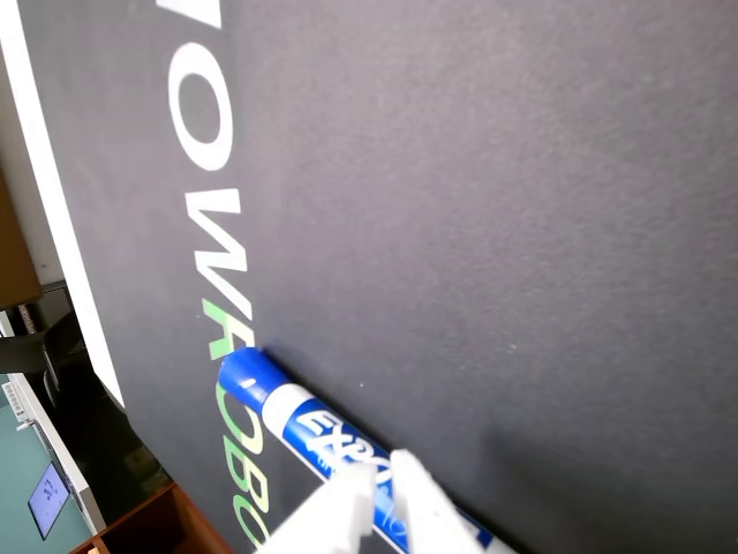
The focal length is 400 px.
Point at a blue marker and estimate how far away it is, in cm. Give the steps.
Pixel: (308, 427)
Endpoints: (307, 464), (346, 422)
Size in the image = √((346 − 307)² + (464 − 422)²) = 57 px
Real size ≈ 1.7 cm
Distance = focal length × real size / size in the image = 400 × 1.7 / 57 = 11.9 cm
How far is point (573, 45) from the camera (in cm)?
6.1
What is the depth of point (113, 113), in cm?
18.2
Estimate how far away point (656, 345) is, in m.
0.067
